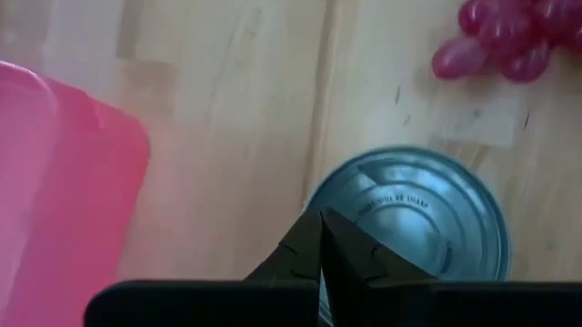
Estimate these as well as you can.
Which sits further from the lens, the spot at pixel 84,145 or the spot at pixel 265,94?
spot at pixel 265,94
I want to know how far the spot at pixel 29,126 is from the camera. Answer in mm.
173
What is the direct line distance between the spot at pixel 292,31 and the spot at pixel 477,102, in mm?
102
